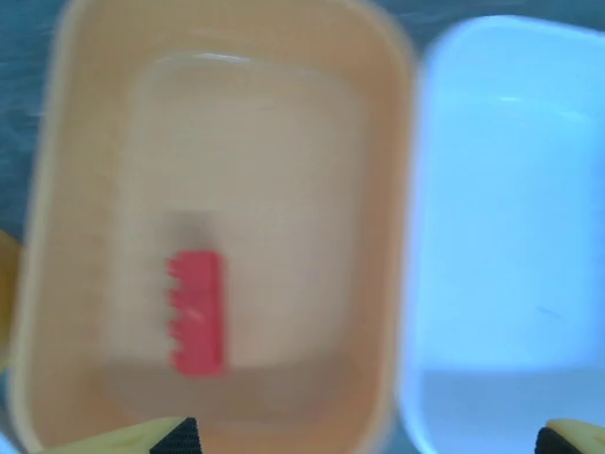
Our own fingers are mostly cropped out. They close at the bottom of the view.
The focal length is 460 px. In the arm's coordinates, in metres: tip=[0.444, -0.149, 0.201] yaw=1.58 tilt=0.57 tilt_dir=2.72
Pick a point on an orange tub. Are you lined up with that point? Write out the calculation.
Orange tub: at (390, 221)
Where the gripper would land: (290, 349)
Offset right in the picture ≈ 0.050 m
Offset up in the picture ≈ 0.070 m
Picture right, in the arm's axes = (cos(yaw), sin(yaw)) = (cos(1.58), sin(1.58)) = (-0.009, 1.000)
Picture up, in the arm's axes = (-sin(yaw), cos(yaw)) = (-1.000, -0.009)
Move = offset right × picture right + offset up × picture up = 0.050 × (-0.009, 1.000) + 0.070 × (-1.000, -0.009) = (-0.070, 0.049) m
Target = tip + move = (0.444, -0.149) + (-0.070, 0.049) = (0.374, -0.100) m
Distance to move = √((-0.070)² + 0.049²) = 0.085 m
Lined up (within 0.02 m)? 0.085 ≥ 0.02, so no
